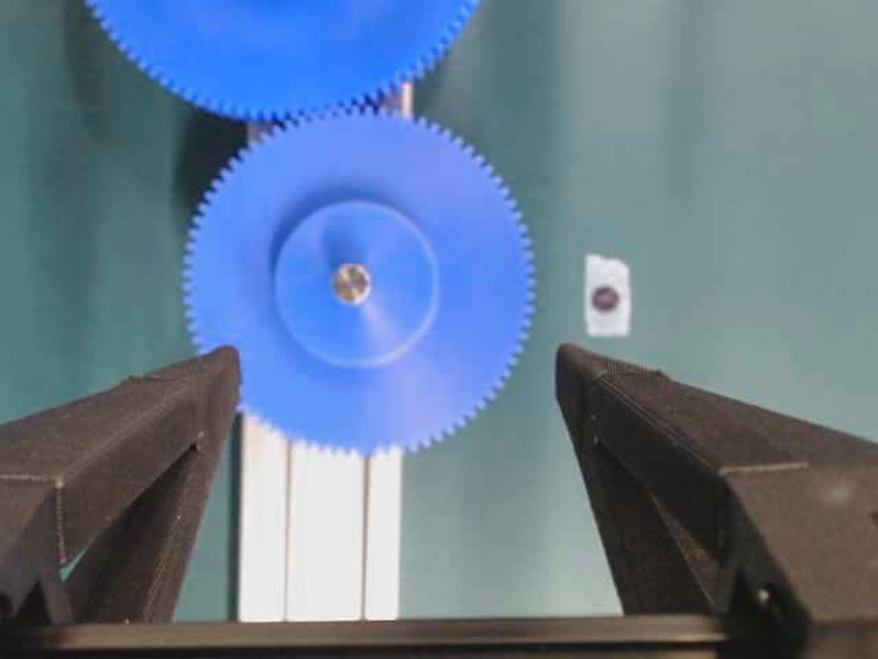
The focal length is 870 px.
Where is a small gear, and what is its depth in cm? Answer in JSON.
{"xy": [358, 254], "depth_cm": 29.2}
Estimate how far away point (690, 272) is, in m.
0.352
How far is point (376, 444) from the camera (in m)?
0.305
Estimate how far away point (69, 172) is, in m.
0.354
